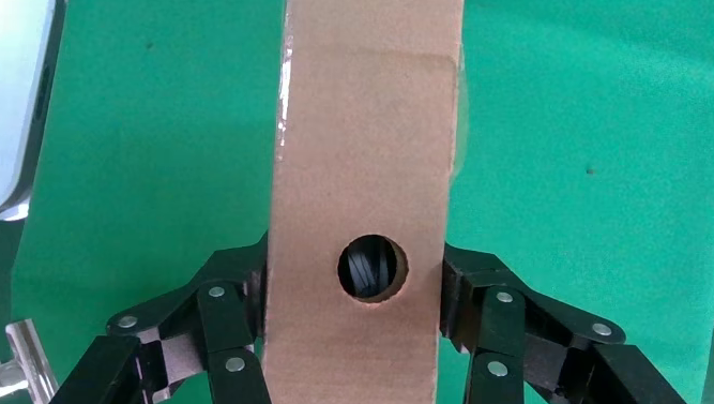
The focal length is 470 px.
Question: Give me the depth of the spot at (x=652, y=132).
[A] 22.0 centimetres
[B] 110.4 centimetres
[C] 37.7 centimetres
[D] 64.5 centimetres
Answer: C

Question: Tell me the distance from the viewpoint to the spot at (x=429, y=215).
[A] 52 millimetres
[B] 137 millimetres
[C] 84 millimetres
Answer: B

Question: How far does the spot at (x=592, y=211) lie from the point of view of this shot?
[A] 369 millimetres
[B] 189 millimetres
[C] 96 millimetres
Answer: A

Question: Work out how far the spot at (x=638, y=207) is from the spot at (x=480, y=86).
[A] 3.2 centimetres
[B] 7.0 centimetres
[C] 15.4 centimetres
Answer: C

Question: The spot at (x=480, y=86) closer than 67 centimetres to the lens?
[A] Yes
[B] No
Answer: A

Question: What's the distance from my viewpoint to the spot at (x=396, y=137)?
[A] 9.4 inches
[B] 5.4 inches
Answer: B

